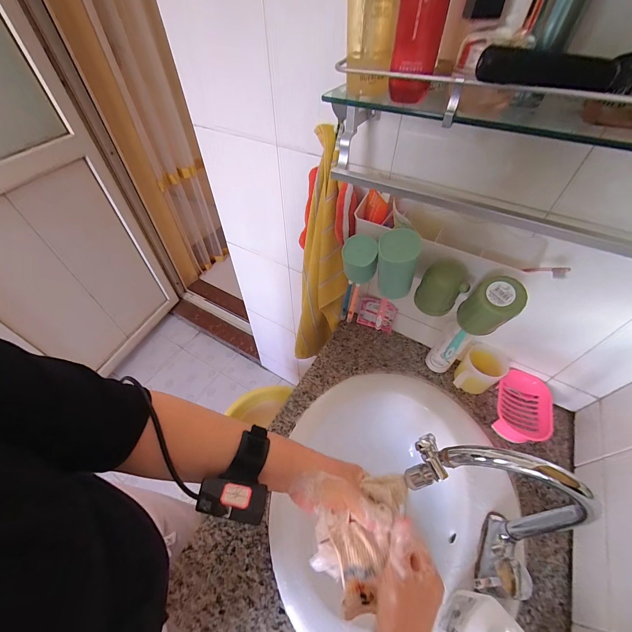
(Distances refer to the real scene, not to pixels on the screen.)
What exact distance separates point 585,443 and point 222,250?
2078 mm

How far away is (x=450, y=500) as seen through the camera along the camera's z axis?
0.56m

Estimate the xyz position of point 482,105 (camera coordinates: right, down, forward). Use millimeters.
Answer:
(174, -220, 296)

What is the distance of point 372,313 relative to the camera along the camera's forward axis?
776 mm

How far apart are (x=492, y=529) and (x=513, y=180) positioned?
1.917 ft

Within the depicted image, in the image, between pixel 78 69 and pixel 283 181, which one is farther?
pixel 78 69

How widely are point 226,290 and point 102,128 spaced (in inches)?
38.32

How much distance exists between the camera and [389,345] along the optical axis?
75.9 cm

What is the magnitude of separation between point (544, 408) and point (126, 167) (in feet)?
5.57

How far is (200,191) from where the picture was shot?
1.69 m

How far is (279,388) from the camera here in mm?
1071

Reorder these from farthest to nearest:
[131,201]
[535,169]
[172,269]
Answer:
[172,269] → [131,201] → [535,169]

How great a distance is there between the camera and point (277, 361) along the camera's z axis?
141.6 centimetres

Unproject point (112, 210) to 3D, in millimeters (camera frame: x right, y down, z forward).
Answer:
(-921, -476, 1282)

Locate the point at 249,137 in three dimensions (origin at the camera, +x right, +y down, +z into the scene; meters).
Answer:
(-0.146, -0.393, 0.625)

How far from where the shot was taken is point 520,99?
1.022ft

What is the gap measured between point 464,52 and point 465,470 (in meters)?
0.67

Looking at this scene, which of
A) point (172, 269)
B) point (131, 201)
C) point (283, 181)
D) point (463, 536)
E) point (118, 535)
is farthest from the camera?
point (172, 269)

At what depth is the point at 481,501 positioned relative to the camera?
0.53 meters

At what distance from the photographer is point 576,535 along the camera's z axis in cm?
49.8

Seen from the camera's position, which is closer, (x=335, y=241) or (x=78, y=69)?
(x=335, y=241)

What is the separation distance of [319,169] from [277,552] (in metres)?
0.69

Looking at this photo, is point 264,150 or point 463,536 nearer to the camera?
point 463,536
